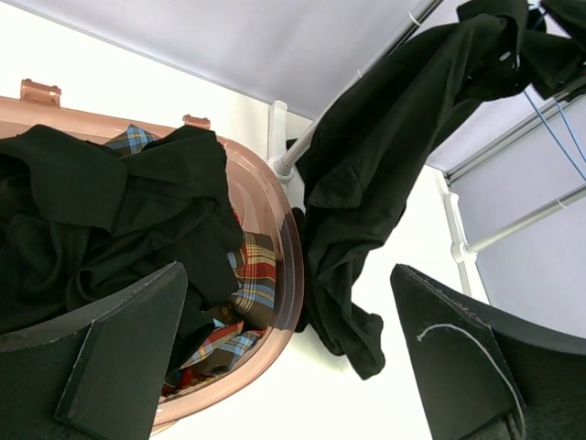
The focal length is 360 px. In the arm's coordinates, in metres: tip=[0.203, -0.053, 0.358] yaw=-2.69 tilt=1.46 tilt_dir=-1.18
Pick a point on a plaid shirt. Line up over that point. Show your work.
Plaid shirt: pixel (252, 275)
Spot straight below the gripper: (134, 384)
Gap right in the image ≈ 0.093 m
Gap up in the image ≈ 0.123 m
Image right, in the arm's axes = (cos(yaw), sin(yaw)) = (cos(-2.69), sin(-2.69)) = (-0.900, -0.436)
Image up, in the arm's axes = (-sin(yaw), cos(yaw)) = (0.436, -0.900)
Move = gap right × image right + gap up × image up = 0.093 × (-0.900, -0.436) + 0.123 × (0.436, -0.900) = (-0.030, -0.151) m
New position = tip + move = (0.203, -0.053) + (-0.030, -0.151) = (0.173, -0.204) m
Distance to move = √((-0.030)² + (-0.151)²) = 0.154 m
Lined up before the move (within 0.02 m)? 0.154 ≥ 0.02, so no
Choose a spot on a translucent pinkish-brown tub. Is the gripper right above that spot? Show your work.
Translucent pinkish-brown tub: pixel (285, 247)
Spot straight below the gripper: (134, 384)
Gap right in the image ≈ 0.138 m
Gap up in the image ≈ 0.175 m
Image right, in the arm's axes = (cos(yaw), sin(yaw)) = (cos(-2.69), sin(-2.69)) = (-0.900, -0.436)
Image up, in the arm's axes = (-sin(yaw), cos(yaw)) = (0.436, -0.900)
Move = gap right × image right + gap up × image up = 0.138 × (-0.900, -0.436) + 0.175 × (0.436, -0.900) = (-0.048, -0.218) m
New position = tip + move = (0.203, -0.053) + (-0.048, -0.218) = (0.155, -0.271) m
Distance to move = √((-0.048)² + (-0.218)²) = 0.223 m
Lined up (within 0.02 m)? 0.223 ≥ 0.02, so no
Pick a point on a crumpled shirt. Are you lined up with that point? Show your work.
Crumpled shirt: pixel (118, 211)
Spot straight below the gripper: (134, 384)
Gap right in the image ≈ -0.072 m
Gap up in the image ≈ 0.109 m
Image right, in the arm's axes = (cos(yaw), sin(yaw)) = (cos(-2.69), sin(-2.69)) = (-0.900, -0.436)
Image up, in the arm's axes = (-sin(yaw), cos(yaw)) = (0.436, -0.900)
Move = gap right × image right + gap up × image up = -0.072 × (-0.900, -0.436) + 0.109 × (0.436, -0.900) = (0.112, -0.067) m
New position = tip + move = (0.203, -0.053) + (0.112, -0.067) = (0.315, -0.120) m
Distance to move = √(0.112² + (-0.067)²) = 0.131 m
Lined up (within 0.02 m)? 0.131 ≥ 0.02, so no
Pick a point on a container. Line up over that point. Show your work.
Container: pixel (82, 117)
Spot straight below the gripper: (134, 384)
Gap right in the image ≈ -0.142 m
Gap up in the image ≈ 0.262 m
Image right, in the arm's axes = (cos(yaw), sin(yaw)) = (cos(-2.69), sin(-2.69)) = (-0.900, -0.436)
Image up, in the arm's axes = (-sin(yaw), cos(yaw)) = (0.436, -0.900)
Move = gap right × image right + gap up × image up = -0.142 × (-0.900, -0.436) + 0.262 × (0.436, -0.900) = (0.242, -0.174) m
New position = tip + move = (0.203, -0.053) + (0.242, -0.174) = (0.445, -0.227) m
Distance to move = √(0.242² + (-0.174)²) = 0.298 m
Lined up before the move (within 0.02 m)? 0.298 ≥ 0.02, so no
